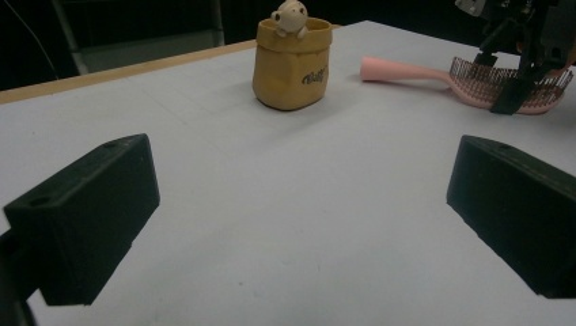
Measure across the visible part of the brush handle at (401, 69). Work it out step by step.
Real size ≈ 9.4 cm
Endpoints: (362, 69), (442, 71)
Size in the image = √((442 - 362)² + (71 - 69)²) = 80 px
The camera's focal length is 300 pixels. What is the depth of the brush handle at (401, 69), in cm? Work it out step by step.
Distance = focal length · real size / size in the image = 300 · 9.4 / 80 = 35.2 cm
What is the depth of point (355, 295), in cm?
15.1
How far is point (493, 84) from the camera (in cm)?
33.0
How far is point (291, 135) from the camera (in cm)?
27.4
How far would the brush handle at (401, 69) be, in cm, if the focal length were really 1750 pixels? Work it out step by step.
Distance = focal length · real size / size in the image = 1750 · 9.4 / 80 = 205.6 cm
